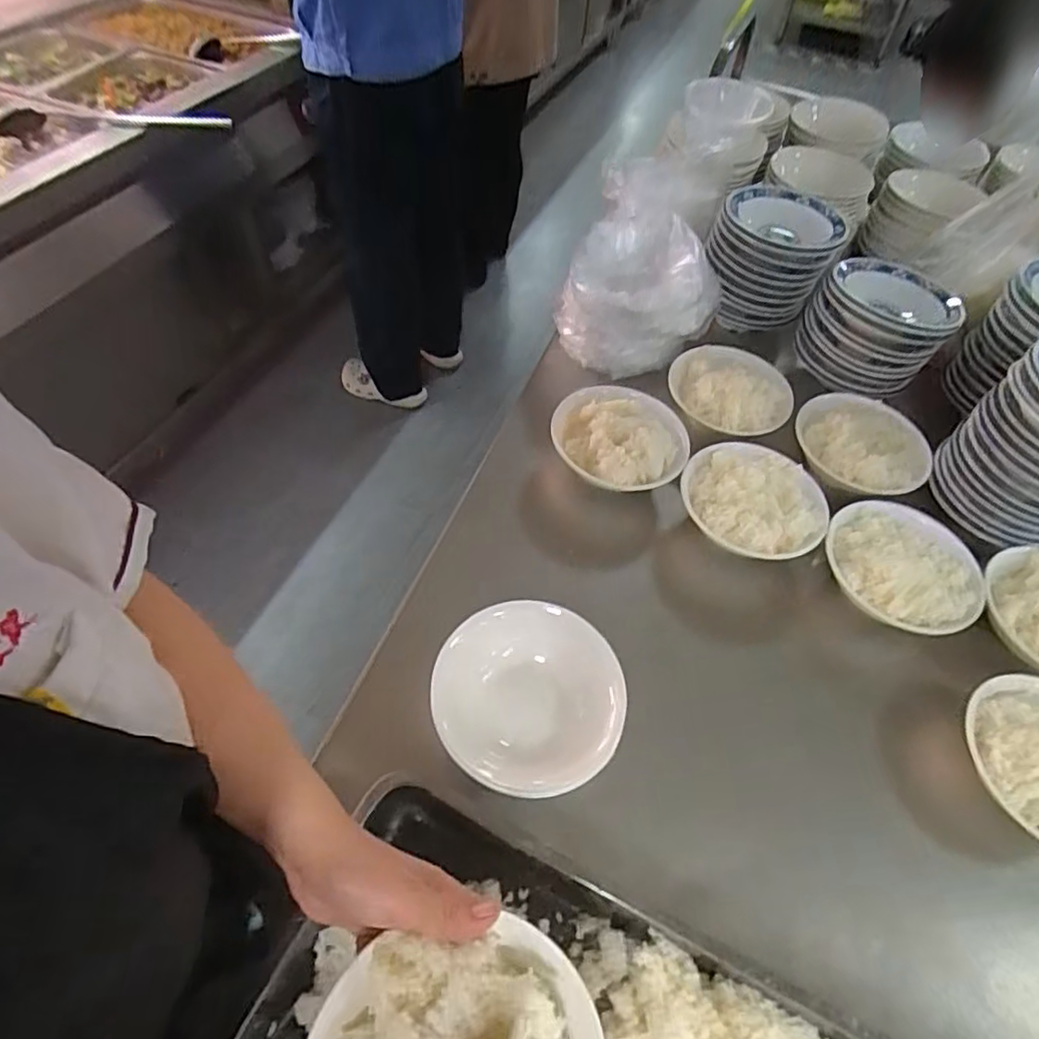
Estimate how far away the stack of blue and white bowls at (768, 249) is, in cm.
101.0
